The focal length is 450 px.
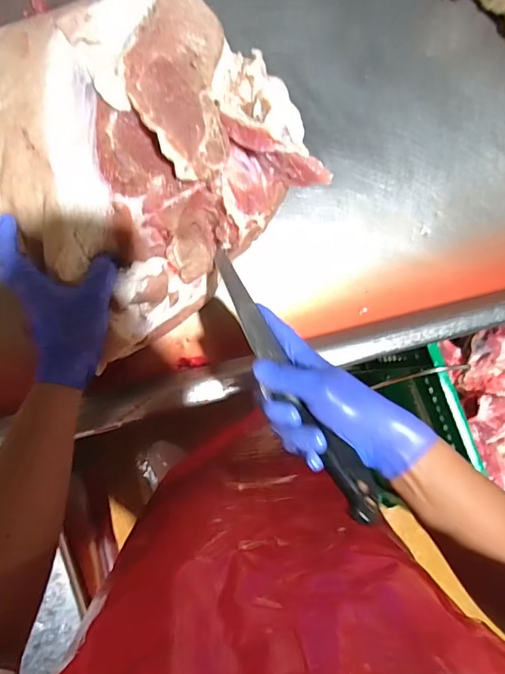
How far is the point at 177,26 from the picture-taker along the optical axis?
16.00 inches

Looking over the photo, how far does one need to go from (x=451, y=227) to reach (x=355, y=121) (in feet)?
0.652

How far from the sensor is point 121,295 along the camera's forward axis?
428 mm

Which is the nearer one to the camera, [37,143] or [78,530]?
[37,143]

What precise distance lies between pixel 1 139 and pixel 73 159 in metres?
0.064

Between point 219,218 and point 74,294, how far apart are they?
0.513ft

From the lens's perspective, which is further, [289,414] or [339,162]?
[339,162]

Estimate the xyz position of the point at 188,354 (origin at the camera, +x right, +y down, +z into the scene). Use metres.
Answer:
(-0.079, 0.022, 0.552)

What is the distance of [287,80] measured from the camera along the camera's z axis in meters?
0.607

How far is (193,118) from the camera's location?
1.341ft

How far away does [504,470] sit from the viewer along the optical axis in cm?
82.4

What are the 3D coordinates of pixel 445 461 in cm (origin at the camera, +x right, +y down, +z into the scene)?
(15.8, 10.2, 36.3)

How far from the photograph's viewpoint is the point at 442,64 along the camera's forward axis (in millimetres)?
641

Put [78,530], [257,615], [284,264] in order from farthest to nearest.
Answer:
[78,530]
[284,264]
[257,615]

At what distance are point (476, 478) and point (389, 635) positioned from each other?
0.600ft

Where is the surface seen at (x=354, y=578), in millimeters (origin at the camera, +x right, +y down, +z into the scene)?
(64, 151, 276)

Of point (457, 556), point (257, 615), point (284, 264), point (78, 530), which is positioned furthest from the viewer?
point (78, 530)

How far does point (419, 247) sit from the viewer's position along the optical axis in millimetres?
626

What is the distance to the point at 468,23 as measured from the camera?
25.70 inches

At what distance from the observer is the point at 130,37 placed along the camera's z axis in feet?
1.289

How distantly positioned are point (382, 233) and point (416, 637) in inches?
19.33

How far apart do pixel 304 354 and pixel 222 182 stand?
186 mm

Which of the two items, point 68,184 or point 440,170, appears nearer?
point 68,184
